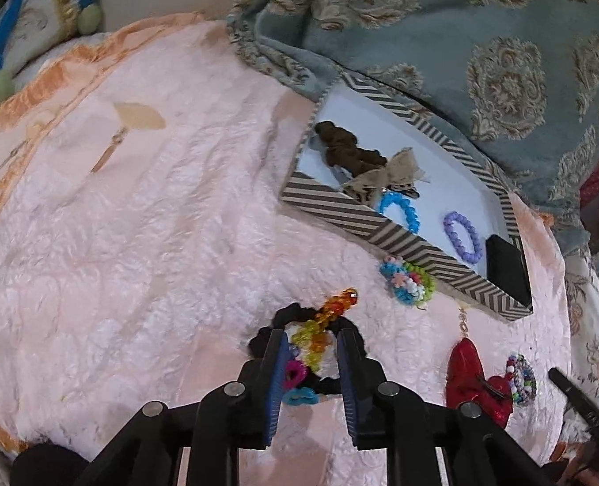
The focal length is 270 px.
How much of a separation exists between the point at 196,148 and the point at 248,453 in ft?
0.747

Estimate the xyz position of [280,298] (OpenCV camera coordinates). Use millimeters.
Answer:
(-12, 35, 169)

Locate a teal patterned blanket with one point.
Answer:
(469,51)

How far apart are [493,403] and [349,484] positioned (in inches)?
5.87

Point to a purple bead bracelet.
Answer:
[463, 236]

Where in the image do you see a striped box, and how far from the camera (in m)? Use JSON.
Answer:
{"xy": [396, 239], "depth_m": 0.206}

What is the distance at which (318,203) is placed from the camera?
0.659 ft

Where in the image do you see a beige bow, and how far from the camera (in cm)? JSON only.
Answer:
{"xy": [385, 177], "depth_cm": 23.0}

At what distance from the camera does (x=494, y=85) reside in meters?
0.321

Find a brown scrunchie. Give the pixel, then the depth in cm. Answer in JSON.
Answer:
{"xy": [346, 146], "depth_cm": 24.4}

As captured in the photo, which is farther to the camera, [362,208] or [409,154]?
[409,154]

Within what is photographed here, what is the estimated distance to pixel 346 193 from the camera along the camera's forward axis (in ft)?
0.680

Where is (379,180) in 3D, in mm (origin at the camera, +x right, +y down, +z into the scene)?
(67, -54, 219)

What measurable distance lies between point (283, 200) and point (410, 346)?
0.497 feet

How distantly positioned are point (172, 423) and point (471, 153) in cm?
51.8

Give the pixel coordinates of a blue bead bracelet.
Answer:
(401, 208)

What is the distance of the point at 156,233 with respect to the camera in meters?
0.159

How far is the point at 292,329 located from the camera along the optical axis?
0.528 feet

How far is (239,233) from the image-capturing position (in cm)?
17.7

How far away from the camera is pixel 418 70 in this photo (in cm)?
33.5

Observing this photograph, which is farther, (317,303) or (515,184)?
(515,184)

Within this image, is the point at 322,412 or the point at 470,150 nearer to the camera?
the point at 322,412

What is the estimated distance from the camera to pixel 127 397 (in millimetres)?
105
